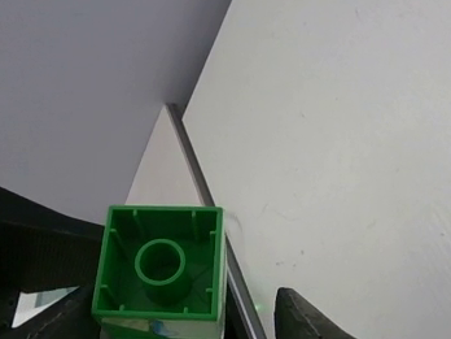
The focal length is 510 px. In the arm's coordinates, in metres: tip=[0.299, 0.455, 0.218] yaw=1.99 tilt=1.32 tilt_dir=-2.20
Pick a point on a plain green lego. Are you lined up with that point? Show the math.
Plain green lego: pixel (161, 277)
Where the gripper would land if it went straight down: (186, 295)
Error right in the picture ≈ 0.001 m
Error up in the picture ≈ 0.005 m
Picture right, in the arm's axes = (cos(yaw), sin(yaw)) = (cos(1.99), sin(1.99)) = (-0.407, 0.913)
Picture up, in the arm's axes = (-sin(yaw), cos(yaw)) = (-0.913, -0.407)
Move = error right × picture right + error up × picture up = 0.001 × (-0.407, 0.913) + 0.005 × (-0.913, -0.407) = (-0.005, -0.001) m
Target = tip + move = (0.299, 0.455) + (-0.005, -0.001) = (0.294, 0.454) m
Length of the move = √((-0.005)² + (-0.001)²) = 0.005 m
Lined up (within 0.02 m)? 0.005 < 0.02, so yes
